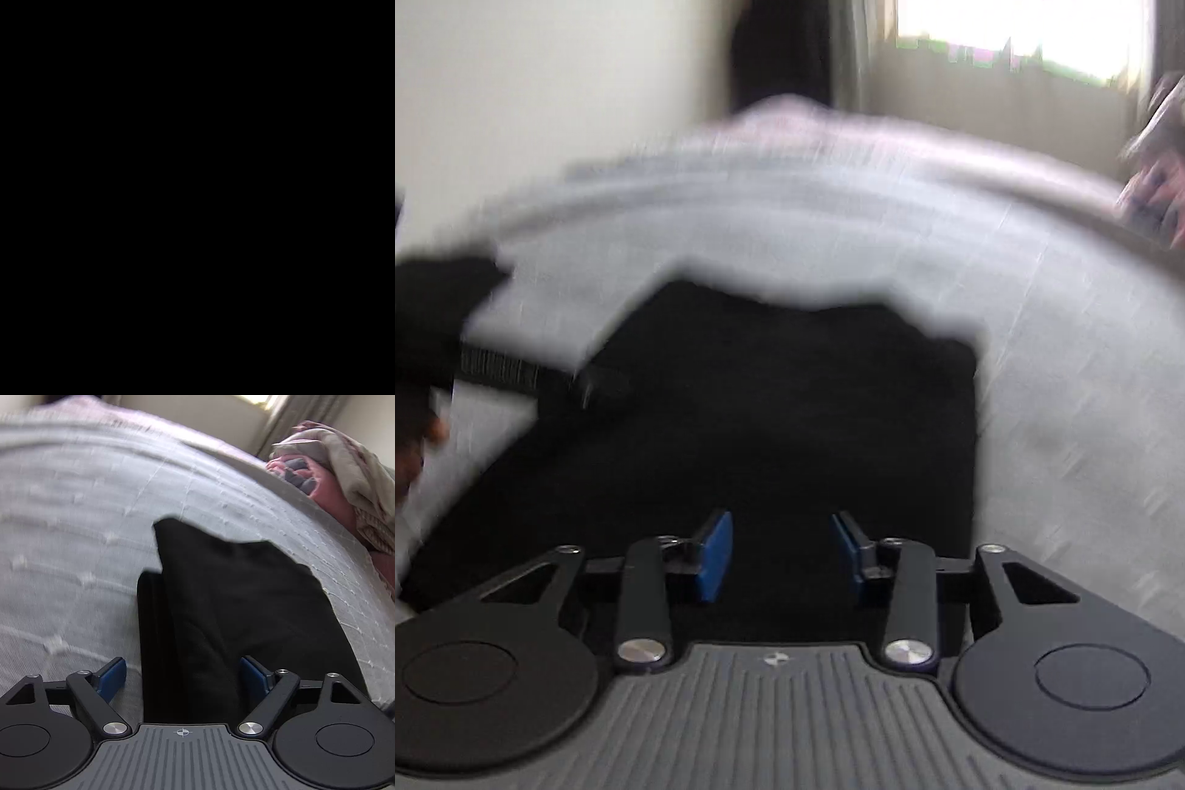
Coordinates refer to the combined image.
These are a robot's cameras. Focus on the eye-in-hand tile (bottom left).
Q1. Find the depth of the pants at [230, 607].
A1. It's 17.7 centimetres away.

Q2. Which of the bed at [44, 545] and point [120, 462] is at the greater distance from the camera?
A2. Looks like point [120, 462].

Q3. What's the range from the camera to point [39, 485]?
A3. About 24.6 centimetres.

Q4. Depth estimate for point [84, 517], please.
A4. Close to 23.8 centimetres.

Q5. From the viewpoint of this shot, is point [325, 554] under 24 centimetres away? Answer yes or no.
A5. no

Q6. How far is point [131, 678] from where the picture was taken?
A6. I'd estimate 13.9 centimetres.

